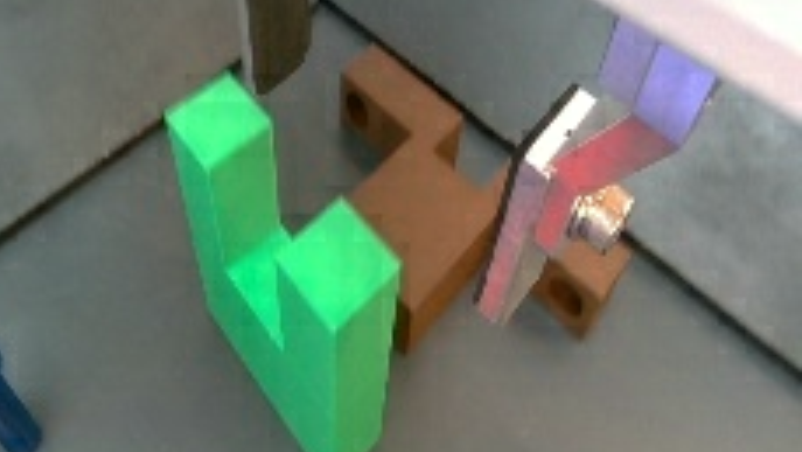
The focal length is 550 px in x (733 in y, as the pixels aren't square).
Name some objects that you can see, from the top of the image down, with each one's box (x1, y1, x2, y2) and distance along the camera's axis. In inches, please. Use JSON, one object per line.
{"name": "brown plastic block", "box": [340, 46, 504, 354], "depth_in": 11.2}
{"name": "brown plastic block", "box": [532, 242, 630, 336], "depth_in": 10.6}

